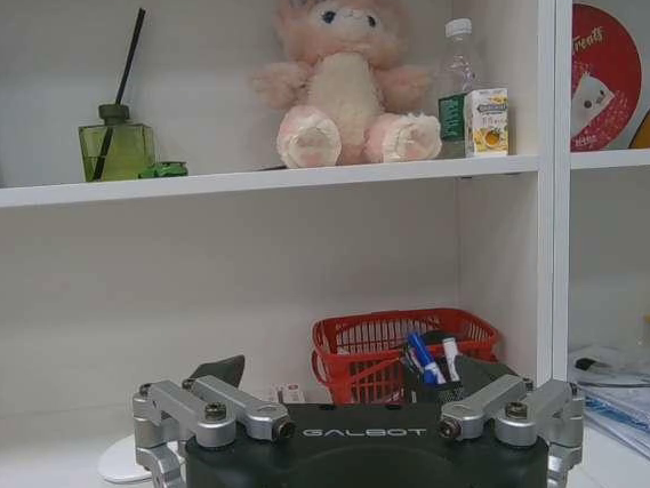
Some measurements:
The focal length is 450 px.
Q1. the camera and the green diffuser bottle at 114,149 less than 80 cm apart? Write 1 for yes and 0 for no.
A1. 1

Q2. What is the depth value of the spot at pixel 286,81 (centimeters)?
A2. From the lens, the spot at pixel 286,81 is about 59.0 cm away.

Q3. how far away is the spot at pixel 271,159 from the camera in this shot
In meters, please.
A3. From the lens, the spot at pixel 271,159 is about 0.701 m away.

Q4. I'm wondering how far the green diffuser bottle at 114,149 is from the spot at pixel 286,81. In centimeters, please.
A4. Measured point to point, the spot at pixel 286,81 and the green diffuser bottle at 114,149 are 26.5 cm apart.

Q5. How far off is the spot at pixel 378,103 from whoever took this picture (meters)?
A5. In this image, the depth of the spot at pixel 378,103 is roughly 0.606 m.

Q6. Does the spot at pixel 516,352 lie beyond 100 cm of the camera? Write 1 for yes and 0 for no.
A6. 0

